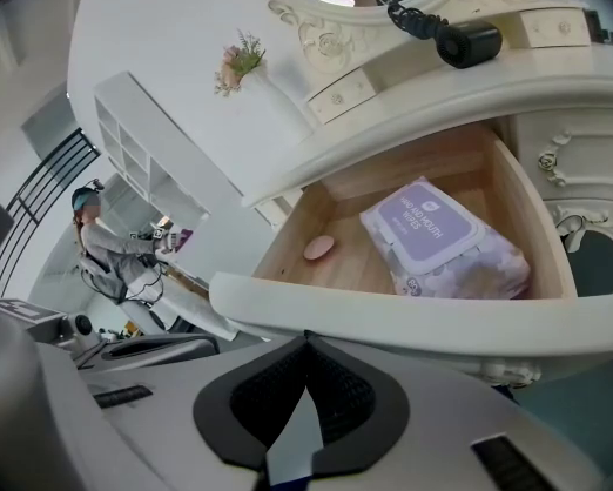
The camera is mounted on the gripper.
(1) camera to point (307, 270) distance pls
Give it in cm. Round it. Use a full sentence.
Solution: In camera coordinates, point (307, 270) has a depth of 29 centimetres.
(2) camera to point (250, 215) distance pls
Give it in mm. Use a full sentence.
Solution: From where the picture was taken, point (250, 215) is about 1157 millimetres away.
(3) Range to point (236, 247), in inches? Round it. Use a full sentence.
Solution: Along the camera's viewing axis, point (236, 247) is 43 inches out.
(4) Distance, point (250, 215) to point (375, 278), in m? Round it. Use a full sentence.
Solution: Point (375, 278) lies at a distance from point (250, 215) of about 1.09 metres.
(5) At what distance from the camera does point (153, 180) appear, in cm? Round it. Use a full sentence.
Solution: The distance between the lens and point (153, 180) is 102 centimetres.
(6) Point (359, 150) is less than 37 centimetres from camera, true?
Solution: yes
